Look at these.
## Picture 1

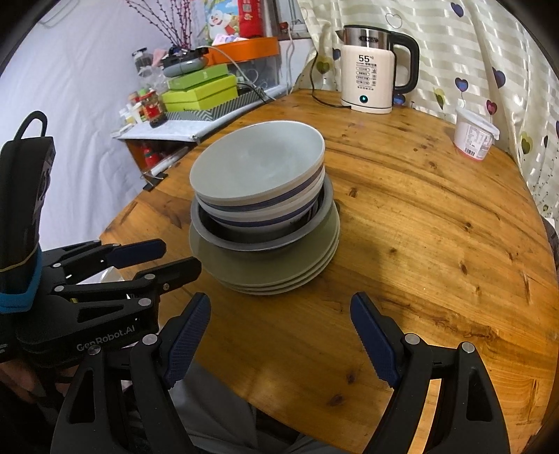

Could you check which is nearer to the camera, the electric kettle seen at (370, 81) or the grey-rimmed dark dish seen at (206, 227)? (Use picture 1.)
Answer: The grey-rimmed dark dish is nearer the lens.
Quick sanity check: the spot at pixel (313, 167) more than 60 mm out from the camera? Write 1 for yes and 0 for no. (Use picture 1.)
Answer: 1
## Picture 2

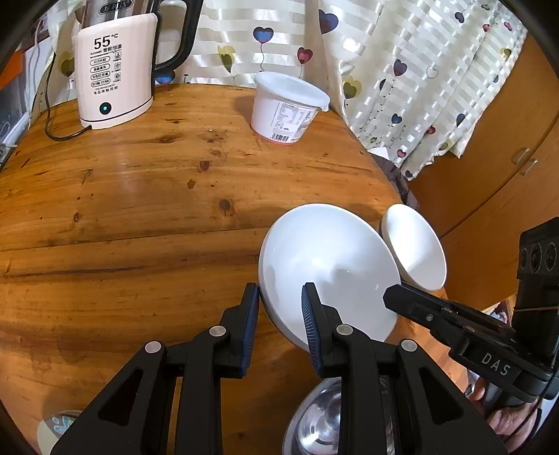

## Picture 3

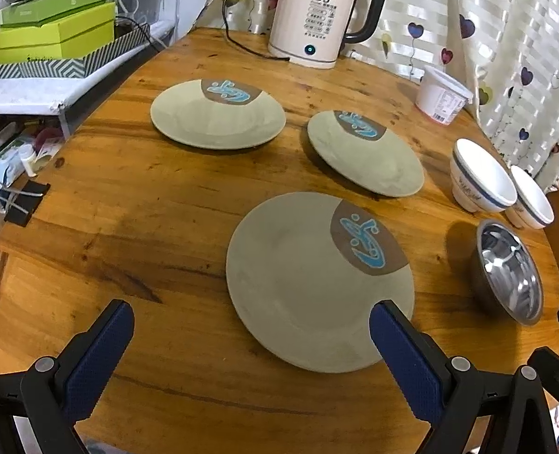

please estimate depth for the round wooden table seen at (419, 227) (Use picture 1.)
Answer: The round wooden table seen at (419, 227) sits about 216 mm away.
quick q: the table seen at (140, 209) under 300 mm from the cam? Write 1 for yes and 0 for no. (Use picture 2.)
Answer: 1
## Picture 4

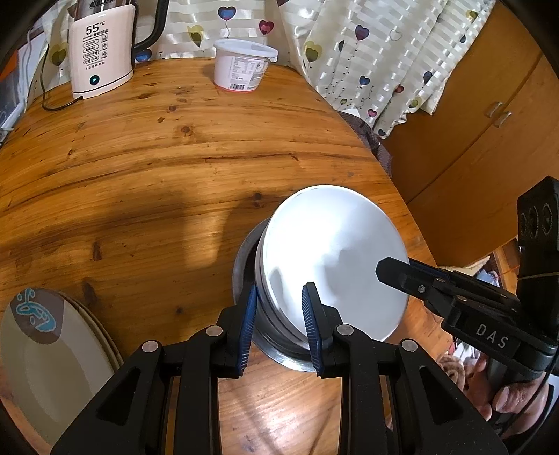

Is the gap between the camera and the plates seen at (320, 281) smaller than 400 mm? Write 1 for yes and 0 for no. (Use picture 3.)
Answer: 1
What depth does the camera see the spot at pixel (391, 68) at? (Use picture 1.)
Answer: That's 341 mm.
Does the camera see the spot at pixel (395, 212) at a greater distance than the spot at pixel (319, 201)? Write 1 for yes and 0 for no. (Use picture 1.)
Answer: 1
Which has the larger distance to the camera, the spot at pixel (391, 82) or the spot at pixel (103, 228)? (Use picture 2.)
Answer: The spot at pixel (391, 82) sits farther back.
